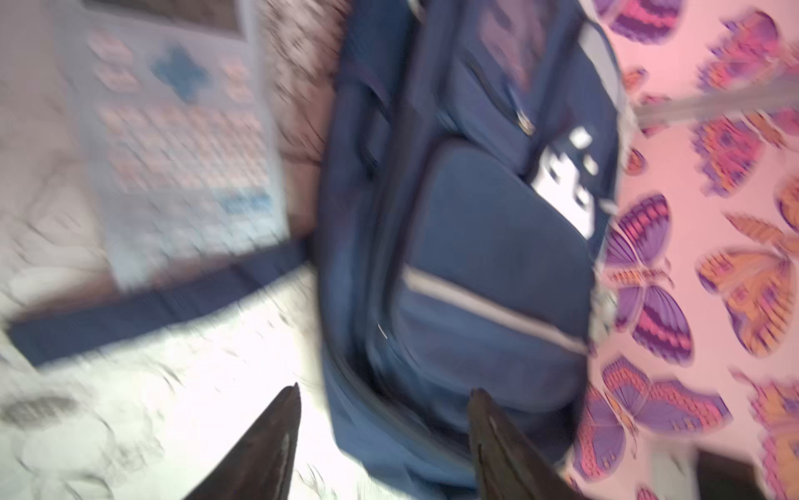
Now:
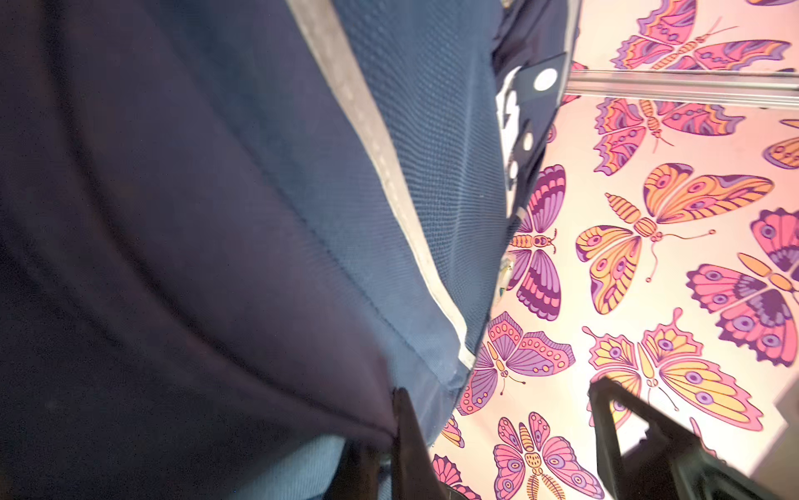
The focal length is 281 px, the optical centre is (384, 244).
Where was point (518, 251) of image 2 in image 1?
[624, 289]
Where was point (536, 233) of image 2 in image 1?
[643, 267]
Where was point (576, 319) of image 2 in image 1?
[721, 363]
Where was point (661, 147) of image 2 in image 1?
[790, 158]
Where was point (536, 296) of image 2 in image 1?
[659, 338]
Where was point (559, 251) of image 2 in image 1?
[679, 285]
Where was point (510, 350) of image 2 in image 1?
[637, 403]
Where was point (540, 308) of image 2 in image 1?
[667, 351]
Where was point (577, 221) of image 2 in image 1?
[695, 251]
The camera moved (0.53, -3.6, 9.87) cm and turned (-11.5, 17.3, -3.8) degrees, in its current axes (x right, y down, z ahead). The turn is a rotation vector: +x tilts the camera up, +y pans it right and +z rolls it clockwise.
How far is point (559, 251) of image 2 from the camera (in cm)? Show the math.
Same point in image 1: (679, 285)
Lens distortion: small
Corrected for the turn = (679, 285) rotated by (11.5, -17.3, 3.8) degrees = (537, 238)
Parallax in x = 537 - 559 = -22 px
Pixels from centre = 537 - 384 = 153 px
Depth = (focal length · move right - pixels from centre · move ahead) / parallax = (281 · 0.53 - 153 · 9.87) / (-22) = (148.93 - 1510.11) / (-22) = -1361.18 / (-22) = 61.9 cm
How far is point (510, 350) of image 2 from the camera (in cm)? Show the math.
Same point in image 1: (637, 403)
Lens distortion: small, but non-square pixels can throw off triangulation
Depth ≈ 65.9 cm
